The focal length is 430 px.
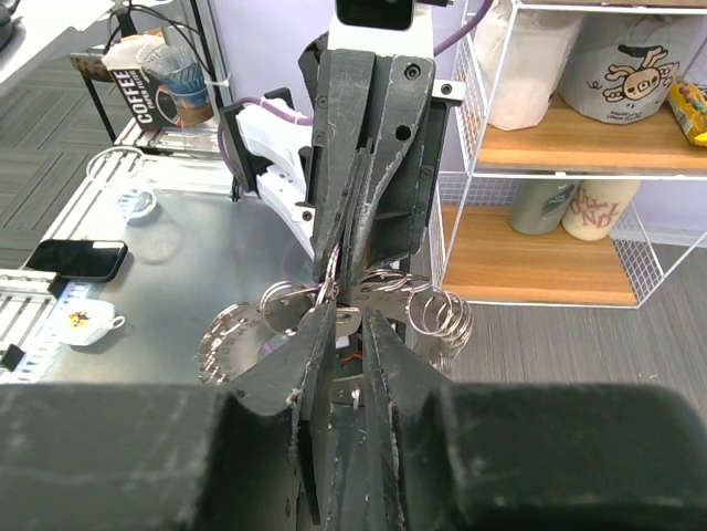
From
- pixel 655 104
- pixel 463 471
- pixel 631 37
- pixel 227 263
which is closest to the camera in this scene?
pixel 463 471

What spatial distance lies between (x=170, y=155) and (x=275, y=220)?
0.283m

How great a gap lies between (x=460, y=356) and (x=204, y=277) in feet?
1.287

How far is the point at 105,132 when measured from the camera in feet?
6.841

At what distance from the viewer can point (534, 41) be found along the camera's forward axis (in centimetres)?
41.2

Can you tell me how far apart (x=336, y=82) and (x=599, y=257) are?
0.611m

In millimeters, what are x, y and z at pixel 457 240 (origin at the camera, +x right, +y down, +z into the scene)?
(164, -39, 693)

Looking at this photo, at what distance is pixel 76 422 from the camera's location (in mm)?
33

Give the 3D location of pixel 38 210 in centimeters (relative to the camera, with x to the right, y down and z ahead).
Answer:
(-131.3, -22.5, 177.2)

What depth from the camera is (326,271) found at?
0.556ft

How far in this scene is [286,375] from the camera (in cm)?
8.5

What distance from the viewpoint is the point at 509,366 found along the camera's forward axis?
57.7 centimetres

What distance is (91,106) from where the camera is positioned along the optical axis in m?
2.213

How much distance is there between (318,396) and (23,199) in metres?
2.231

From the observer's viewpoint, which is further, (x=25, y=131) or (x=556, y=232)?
(x=25, y=131)

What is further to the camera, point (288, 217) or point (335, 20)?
point (288, 217)

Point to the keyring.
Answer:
(434, 316)

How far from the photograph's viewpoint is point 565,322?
618 millimetres
